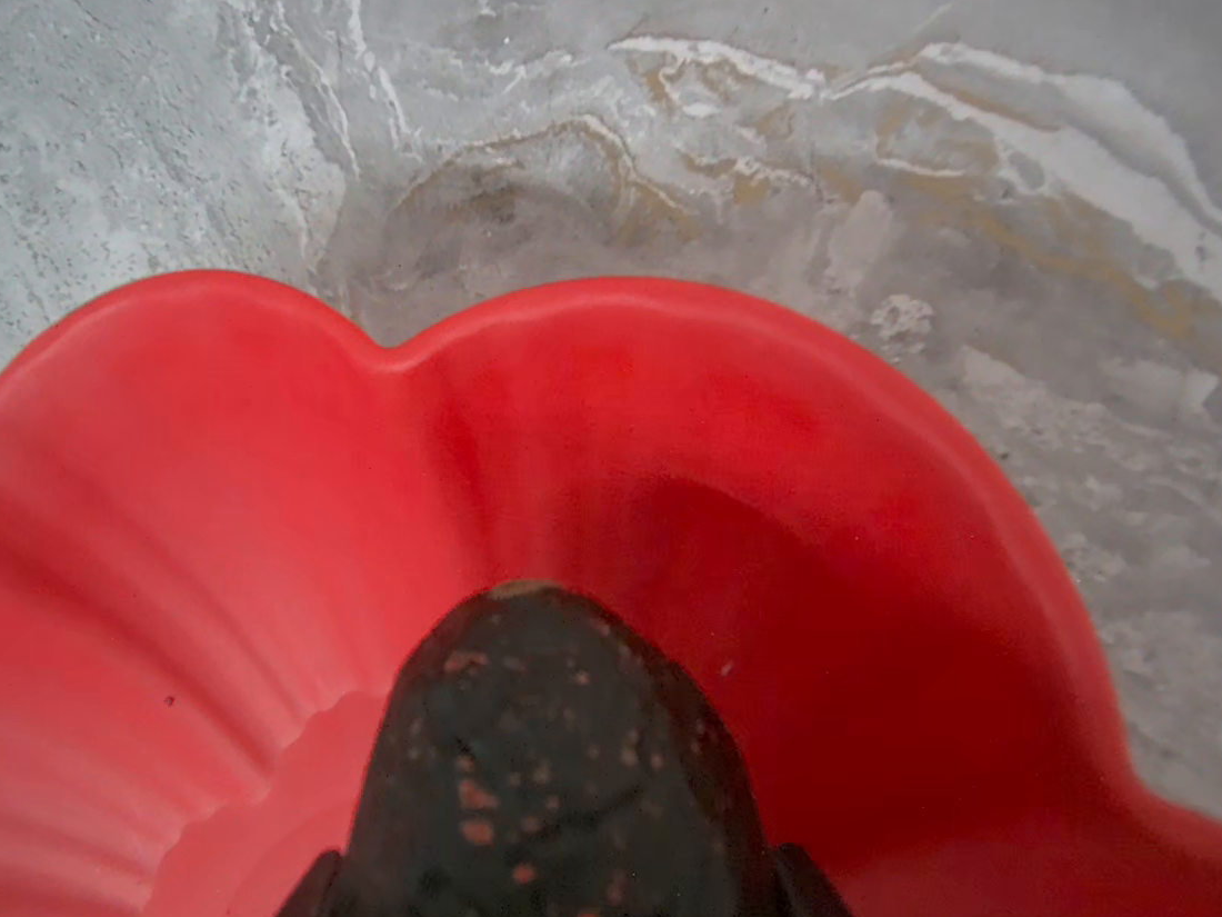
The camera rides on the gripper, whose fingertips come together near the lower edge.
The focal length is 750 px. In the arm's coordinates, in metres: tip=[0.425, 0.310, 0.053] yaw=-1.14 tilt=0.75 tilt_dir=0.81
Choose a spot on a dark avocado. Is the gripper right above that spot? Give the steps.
Dark avocado: pixel (547, 735)
Where the gripper would land: (540, 888)
Gap right in the image ≈ 0.009 m
Gap up in the image ≈ 0.020 m
Image right, in the arm's axes = (cos(yaw), sin(yaw)) = (cos(-1.14), sin(-1.14)) = (0.418, -0.909)
Image up, in the arm's axes = (-sin(yaw), cos(yaw)) = (0.909, 0.418)
Move = gap right × image right + gap up × image up = 0.009 × (0.418, -0.909) + 0.020 × (0.909, 0.418) = (0.022, 0.000) m
Target = tip + move = (0.425, 0.310) + (0.022, 0.000) = (0.447, 0.310) m
Length of the move = √(0.022² + 0.000²) = 0.022 m
Lined up (within 0.02 m)? 0.022 ≥ 0.02, so no
